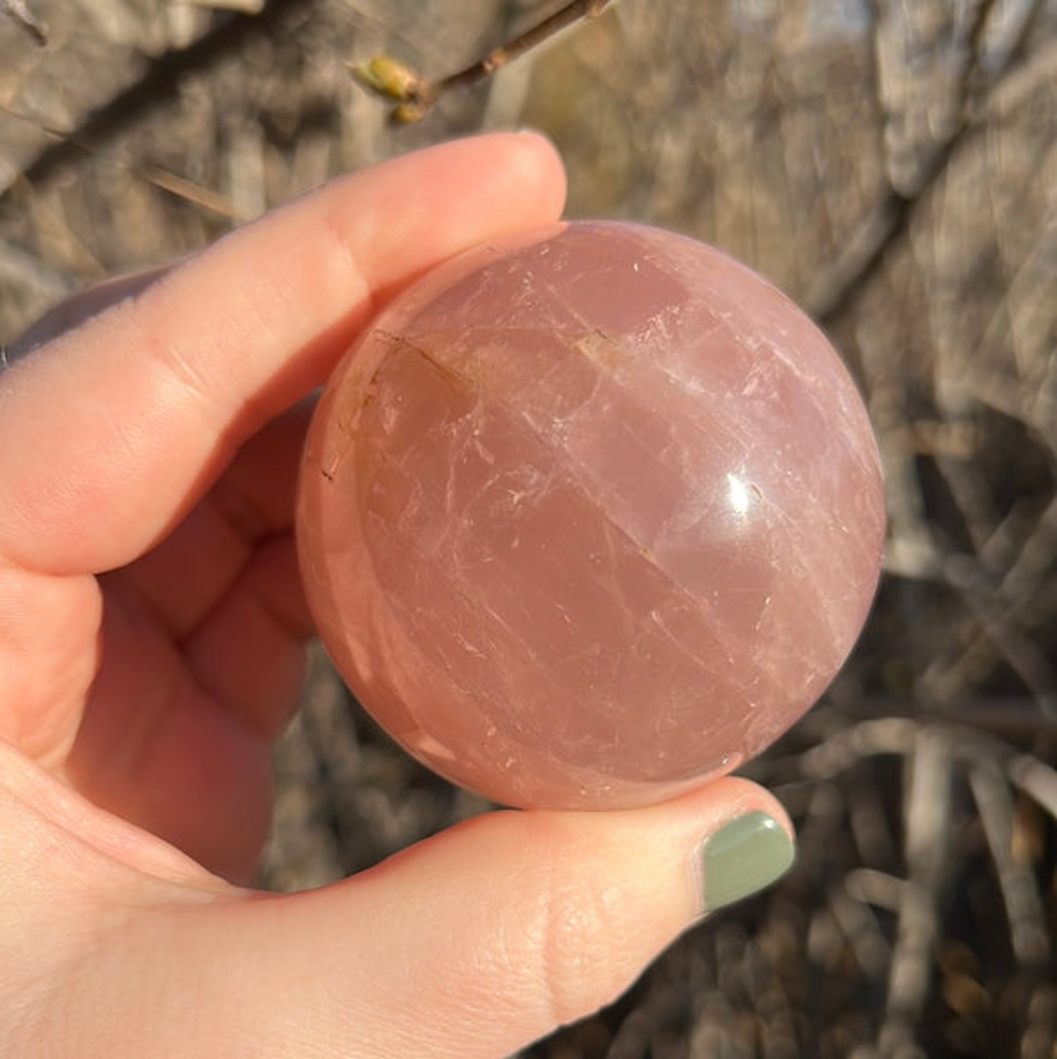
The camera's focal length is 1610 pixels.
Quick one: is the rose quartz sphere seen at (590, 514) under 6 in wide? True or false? True
